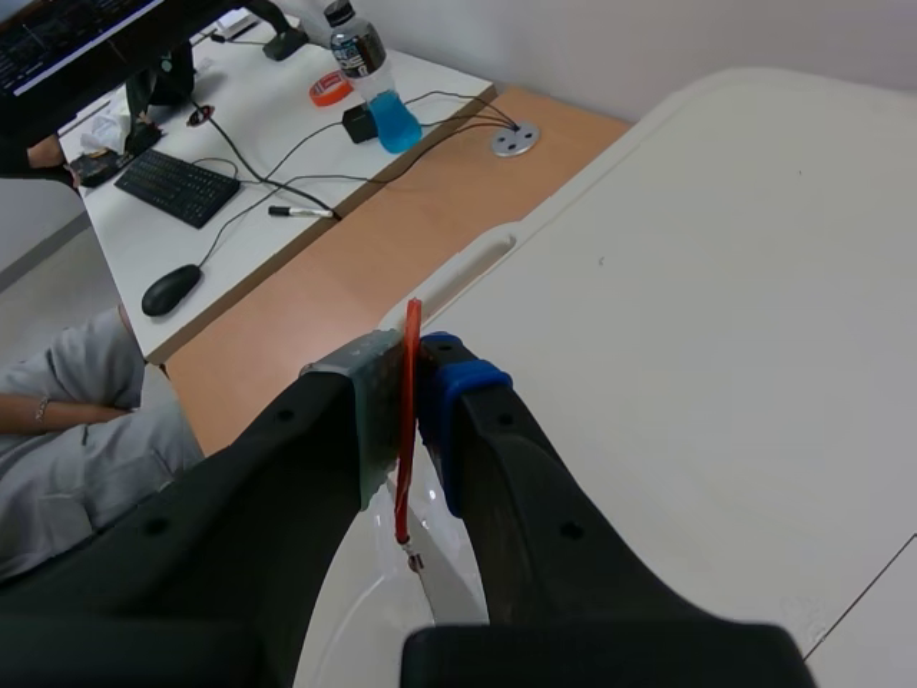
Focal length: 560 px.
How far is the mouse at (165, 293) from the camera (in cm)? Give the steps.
Physical span ≈ 10.4 cm
Edges: (144, 313), (196, 266)
Span in pixels = √((196 − 144)² + (313 − 266)²) = 70 px
Distance from the camera = focal length × physical span / span in pixels = 560 × 10.4 / 70 = 83.2 cm
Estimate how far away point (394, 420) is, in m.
0.121
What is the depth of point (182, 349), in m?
0.805
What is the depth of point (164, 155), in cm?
115.8
